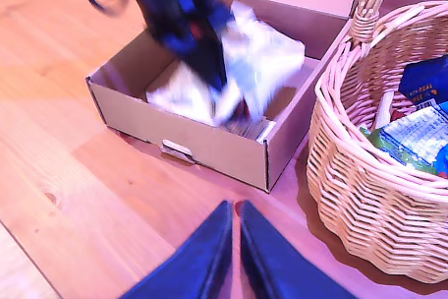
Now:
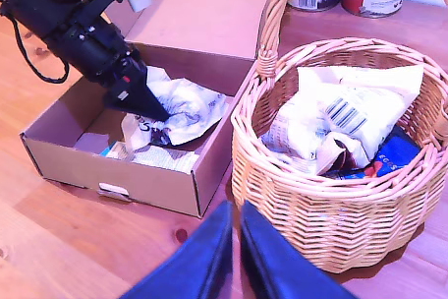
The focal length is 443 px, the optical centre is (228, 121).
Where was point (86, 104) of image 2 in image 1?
[154, 52]
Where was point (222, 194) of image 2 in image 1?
[292, 170]
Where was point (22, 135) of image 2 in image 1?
[88, 79]
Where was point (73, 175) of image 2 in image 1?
[136, 127]
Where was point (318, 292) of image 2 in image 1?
on the gripper
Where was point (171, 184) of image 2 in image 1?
[239, 151]
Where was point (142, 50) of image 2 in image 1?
out of view
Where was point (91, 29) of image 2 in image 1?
moved
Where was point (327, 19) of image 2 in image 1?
out of view
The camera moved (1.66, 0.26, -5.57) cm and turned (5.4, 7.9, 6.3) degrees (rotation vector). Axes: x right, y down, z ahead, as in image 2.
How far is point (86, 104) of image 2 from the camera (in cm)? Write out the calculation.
Same point in image 1: (154, 52)
Lens distortion: small
With the camera's turn undone = (154, 52) rotated by (-5.4, -7.9, -6.3) degrees = (85, 105)
Shift in x = 85 − 86 = -1 px, too small to triangulate
Depth by eye ≈ 55.3 cm
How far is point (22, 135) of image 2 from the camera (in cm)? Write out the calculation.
Same point in image 1: (88, 79)
Lens distortion: small
With the camera's turn undone = (88, 79) rotated by (-5.4, -7.9, -6.3) degrees = (16, 140)
Shift in x = 16 − 22 = -6 px, too small to triangulate
Depth by eye ≈ 46.1 cm
